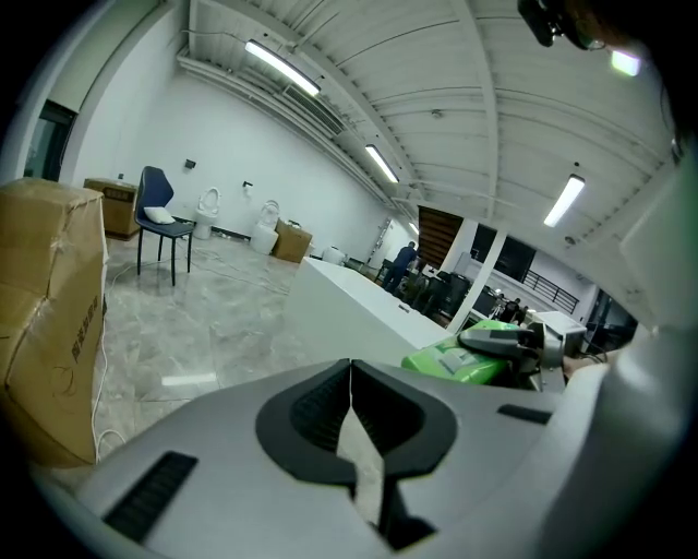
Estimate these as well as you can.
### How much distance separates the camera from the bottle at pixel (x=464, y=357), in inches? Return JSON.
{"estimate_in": 6}

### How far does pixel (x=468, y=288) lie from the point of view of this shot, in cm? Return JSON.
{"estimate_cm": 347}

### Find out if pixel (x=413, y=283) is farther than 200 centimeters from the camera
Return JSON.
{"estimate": true}

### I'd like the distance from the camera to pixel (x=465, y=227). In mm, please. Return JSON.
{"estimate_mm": 3577}

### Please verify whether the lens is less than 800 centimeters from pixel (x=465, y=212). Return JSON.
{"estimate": true}

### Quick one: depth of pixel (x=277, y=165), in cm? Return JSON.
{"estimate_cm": 289}

